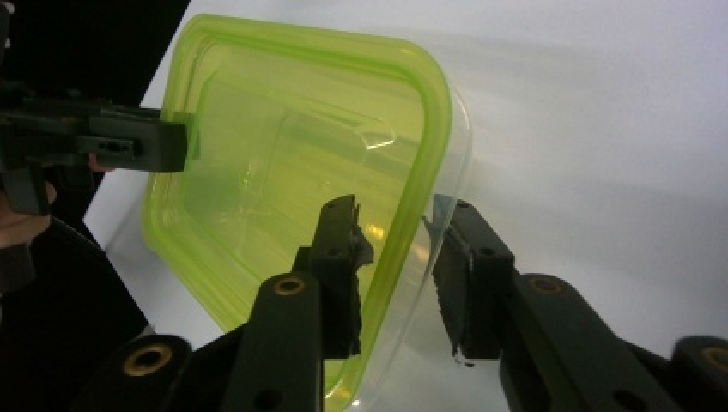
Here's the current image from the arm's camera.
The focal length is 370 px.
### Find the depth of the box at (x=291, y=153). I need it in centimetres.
16.2

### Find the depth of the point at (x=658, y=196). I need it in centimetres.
11.0

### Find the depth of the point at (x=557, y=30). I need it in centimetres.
14.1

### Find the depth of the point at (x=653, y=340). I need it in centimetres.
10.2

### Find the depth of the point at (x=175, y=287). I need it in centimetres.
24.8

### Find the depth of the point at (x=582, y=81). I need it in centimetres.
13.0

